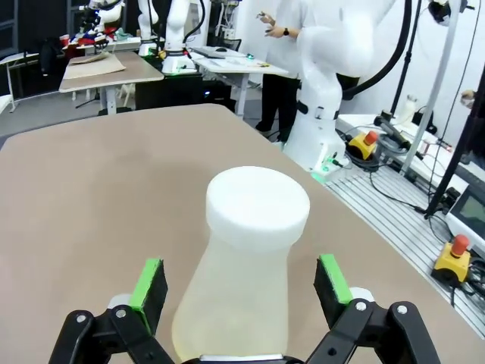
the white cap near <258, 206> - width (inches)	2
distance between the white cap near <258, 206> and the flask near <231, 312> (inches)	3
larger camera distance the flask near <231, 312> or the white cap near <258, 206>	flask
